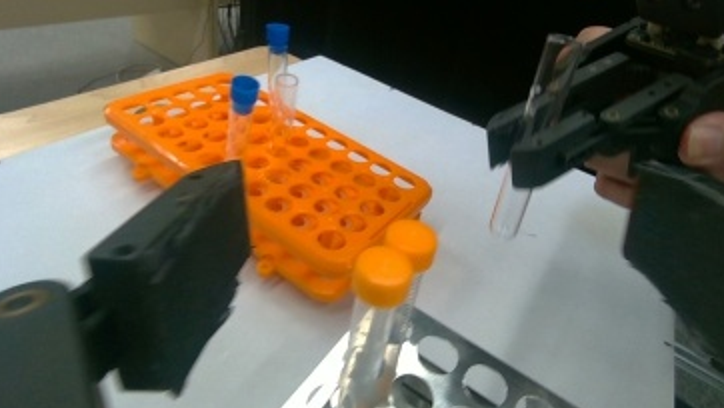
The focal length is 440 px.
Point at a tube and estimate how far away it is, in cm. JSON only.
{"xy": [565, 49], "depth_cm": 17.0}
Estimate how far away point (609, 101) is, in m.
0.221
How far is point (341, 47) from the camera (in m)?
1.387
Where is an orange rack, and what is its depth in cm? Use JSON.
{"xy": [329, 191], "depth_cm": 30.9}
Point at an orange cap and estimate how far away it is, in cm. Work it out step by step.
Location: (385, 269)
Edge pixels: (373, 305), (392, 248)
Span in the image = sqrt((392 - 373)**2 + (305 - 248)**2) = 60 px
True span ~ 2.1 cm
Depth = focal length * true span / span in the image = 440 * 2.1 / 60 = 15.4 cm
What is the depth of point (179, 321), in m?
0.067
